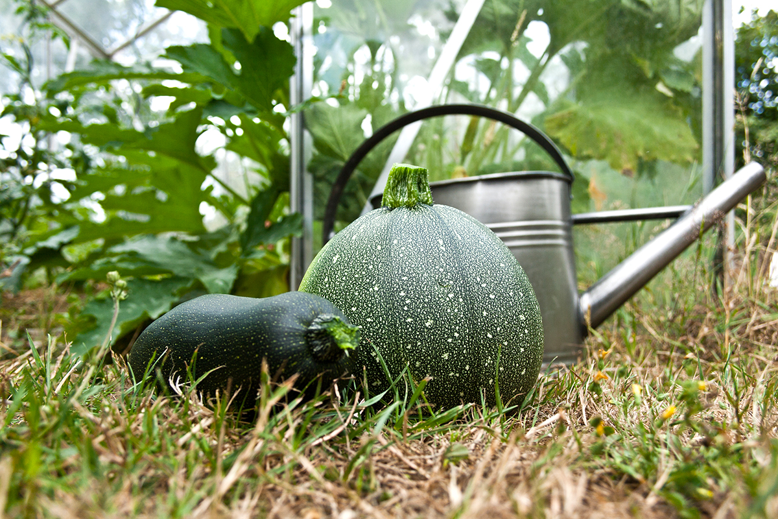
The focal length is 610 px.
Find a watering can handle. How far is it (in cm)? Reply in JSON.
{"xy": [420, 116], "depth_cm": 79.0}
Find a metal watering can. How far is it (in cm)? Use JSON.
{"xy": [554, 222], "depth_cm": 73.9}
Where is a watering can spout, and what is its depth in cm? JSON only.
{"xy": [664, 248], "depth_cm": 75.7}
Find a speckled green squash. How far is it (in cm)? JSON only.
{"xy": [432, 296], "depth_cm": 52.5}
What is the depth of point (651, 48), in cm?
101.8
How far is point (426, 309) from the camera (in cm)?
52.2
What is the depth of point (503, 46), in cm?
108.4
